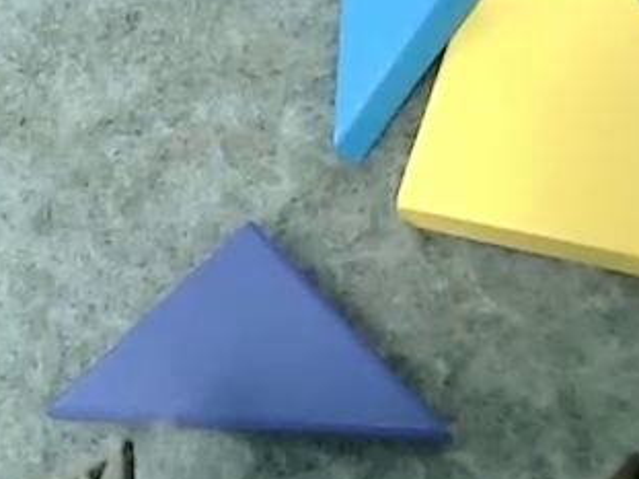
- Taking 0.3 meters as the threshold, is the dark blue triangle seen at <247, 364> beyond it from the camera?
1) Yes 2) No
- 2)
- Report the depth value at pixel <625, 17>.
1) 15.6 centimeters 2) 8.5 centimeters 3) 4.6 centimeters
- 1)
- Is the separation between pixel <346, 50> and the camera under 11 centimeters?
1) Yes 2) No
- 2)
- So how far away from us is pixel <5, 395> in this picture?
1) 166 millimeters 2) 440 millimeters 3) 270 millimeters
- 1)
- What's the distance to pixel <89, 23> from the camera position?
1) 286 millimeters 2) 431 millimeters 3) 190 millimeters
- 3)
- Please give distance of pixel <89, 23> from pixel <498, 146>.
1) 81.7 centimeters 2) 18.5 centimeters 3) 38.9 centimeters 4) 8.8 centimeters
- 4)
